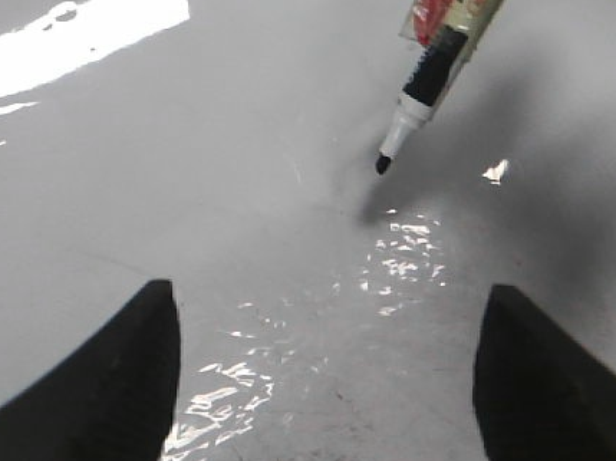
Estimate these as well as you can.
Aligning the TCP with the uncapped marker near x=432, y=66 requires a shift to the right.
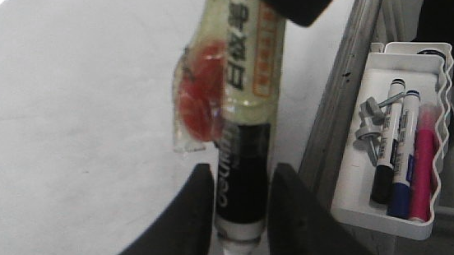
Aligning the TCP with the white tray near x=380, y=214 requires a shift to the right.
